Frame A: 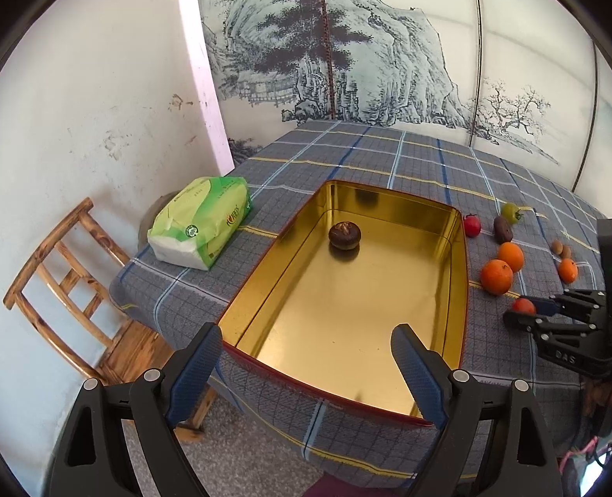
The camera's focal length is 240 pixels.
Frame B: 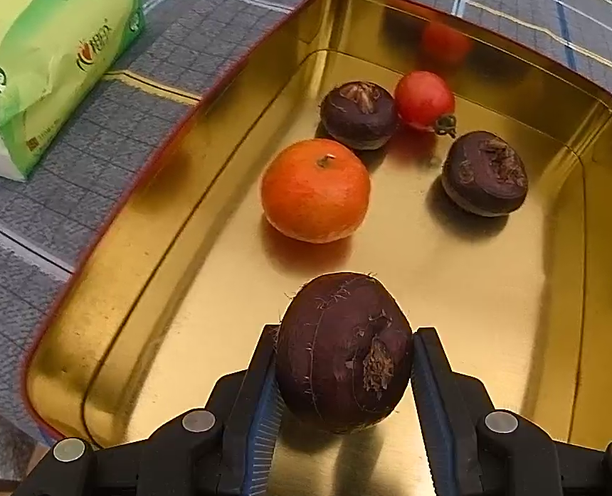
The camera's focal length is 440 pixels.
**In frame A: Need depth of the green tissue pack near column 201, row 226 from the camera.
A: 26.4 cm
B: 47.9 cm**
A

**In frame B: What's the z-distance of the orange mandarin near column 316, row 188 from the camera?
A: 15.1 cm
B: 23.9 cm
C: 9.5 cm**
A

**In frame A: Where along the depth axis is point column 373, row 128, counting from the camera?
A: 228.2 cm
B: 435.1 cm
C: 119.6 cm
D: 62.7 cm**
D

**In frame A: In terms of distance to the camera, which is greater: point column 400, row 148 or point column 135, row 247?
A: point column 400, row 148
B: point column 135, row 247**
B

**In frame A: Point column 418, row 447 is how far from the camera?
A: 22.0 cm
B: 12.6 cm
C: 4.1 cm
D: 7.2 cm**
B

